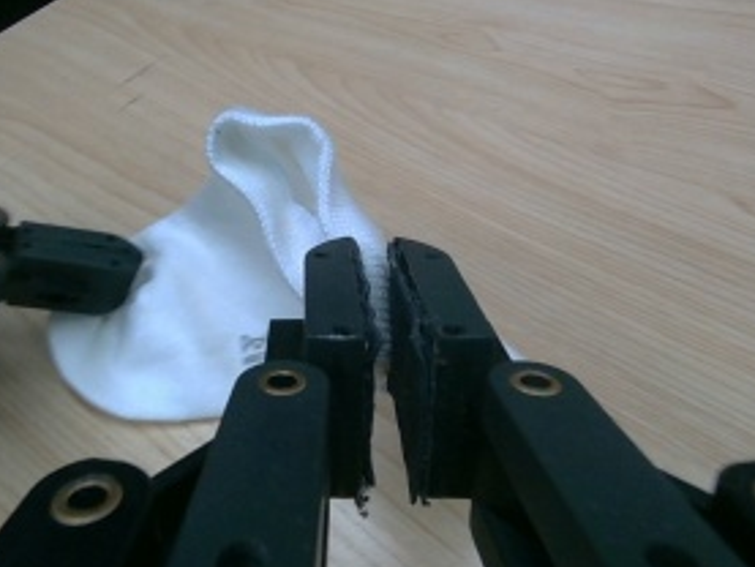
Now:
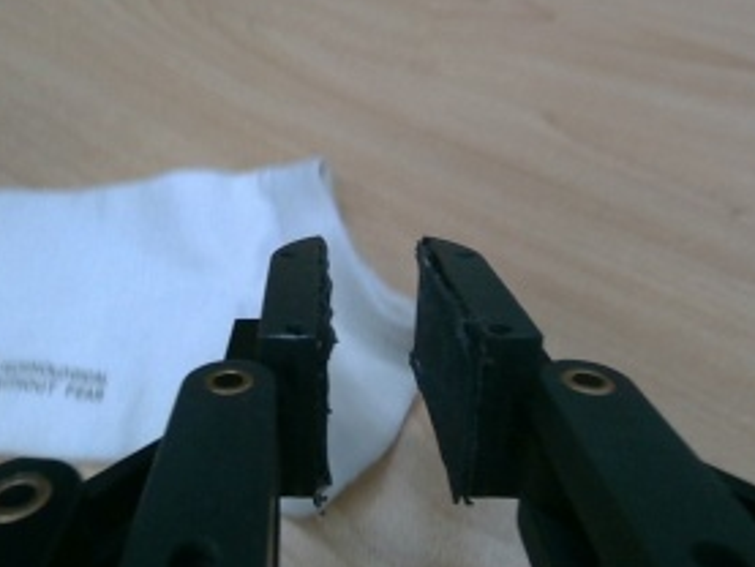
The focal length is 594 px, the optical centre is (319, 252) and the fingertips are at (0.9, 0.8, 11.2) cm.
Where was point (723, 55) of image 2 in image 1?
out of view
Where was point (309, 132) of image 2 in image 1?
[506, 209]
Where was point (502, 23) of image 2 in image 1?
[680, 110]
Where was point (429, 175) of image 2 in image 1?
[625, 253]
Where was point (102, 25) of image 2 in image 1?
[302, 107]
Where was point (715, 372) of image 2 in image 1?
out of view
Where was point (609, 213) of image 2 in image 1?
out of view
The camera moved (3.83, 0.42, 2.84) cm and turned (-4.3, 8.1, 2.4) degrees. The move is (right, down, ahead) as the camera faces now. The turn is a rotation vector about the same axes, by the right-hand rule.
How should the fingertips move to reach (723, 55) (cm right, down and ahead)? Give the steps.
In image 1: out of view, so can't triangulate
Depth by eye ≈ 18.6 cm
Right of the camera ≈ 12.8 cm
Down from the camera ≈ -6.2 cm
From the fingertips = (right, down, depth) − fingertips = (12.8, -6.2, 18.6) − (0.9, 0.8, 11.2) = (11.9, -7.0, 7.4) cm
Would closing now pinch that exact spot? no
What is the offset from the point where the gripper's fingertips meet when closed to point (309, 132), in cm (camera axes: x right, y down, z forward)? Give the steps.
In image 1: (506, 209)
Lens distortion: small
Without the rotation = (506, 209) rotated by (4.3, -8.1, -2.4) degrees = (415, 160)
Parallax in x = 415 − 309 = 106 px
Pixels from centre = 415 − 319 = 96 px
Depth = (focal length × move right − pixels from centre × move ahead) ÷ parallax = (594 × 3.83 − 96 × 2.84) ÷ 106 = (2275.02 − 272.64) ÷ 106 = 2002.38 ÷ 106 = 18.9 cm
Right of the camera = (x − centre x) × depth ÷ focal length = (309 − 319) × 18.9 ÷ 594 = -0.3 cm
Down from the camera = (y − centre y) × depth ÷ focal length = (132 − 252) × 18.9 ÷ 594 = -3.8 cm
From the fingertips = (right, down, depth) − fingertips = (-0.3, -3.8, 18.9) − (0.9, 0.8, 11.2) = (-1.2, -4.6, 7.7) cm
Would closing now pinch that exact spot? no
